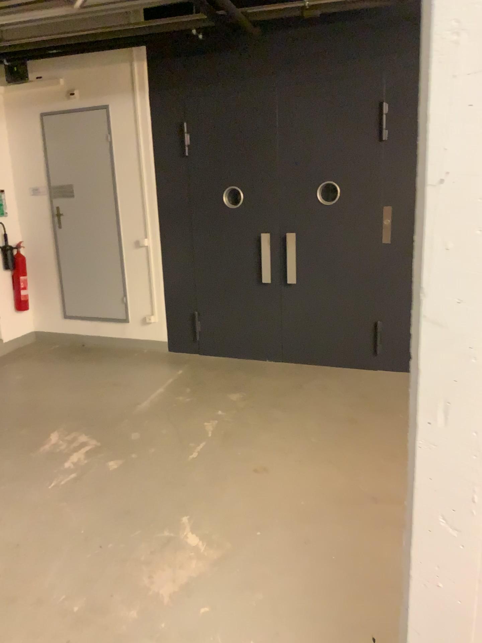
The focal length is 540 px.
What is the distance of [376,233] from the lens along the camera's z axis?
14.8 ft

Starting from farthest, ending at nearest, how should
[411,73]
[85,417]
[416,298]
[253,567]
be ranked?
[411,73]
[85,417]
[253,567]
[416,298]

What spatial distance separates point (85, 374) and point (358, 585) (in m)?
3.36

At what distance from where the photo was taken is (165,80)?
4938 millimetres

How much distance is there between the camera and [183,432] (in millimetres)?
3648

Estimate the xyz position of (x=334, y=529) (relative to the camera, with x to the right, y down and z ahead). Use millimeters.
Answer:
(440, 1010, 2518)

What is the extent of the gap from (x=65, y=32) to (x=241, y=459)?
11.7 ft

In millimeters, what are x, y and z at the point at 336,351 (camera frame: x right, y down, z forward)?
(872, 336, 4855)

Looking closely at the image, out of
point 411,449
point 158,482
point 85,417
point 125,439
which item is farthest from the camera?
point 85,417

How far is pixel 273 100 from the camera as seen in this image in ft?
15.0

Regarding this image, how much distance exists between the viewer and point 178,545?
2.44m

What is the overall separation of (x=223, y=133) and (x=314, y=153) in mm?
859

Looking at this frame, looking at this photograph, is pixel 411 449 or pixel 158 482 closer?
pixel 411 449

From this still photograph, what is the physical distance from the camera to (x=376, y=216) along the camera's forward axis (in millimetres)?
4477

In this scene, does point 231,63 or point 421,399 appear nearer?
point 421,399

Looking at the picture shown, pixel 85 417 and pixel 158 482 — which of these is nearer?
pixel 158 482

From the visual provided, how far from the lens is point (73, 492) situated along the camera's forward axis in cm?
291

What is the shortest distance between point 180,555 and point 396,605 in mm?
919

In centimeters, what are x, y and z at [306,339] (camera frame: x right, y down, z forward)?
(61, 23, 494)

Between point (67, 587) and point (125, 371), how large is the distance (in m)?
2.81

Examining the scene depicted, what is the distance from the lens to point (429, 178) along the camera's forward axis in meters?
0.68

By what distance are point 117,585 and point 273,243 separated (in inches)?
129

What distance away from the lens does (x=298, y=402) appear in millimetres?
4113
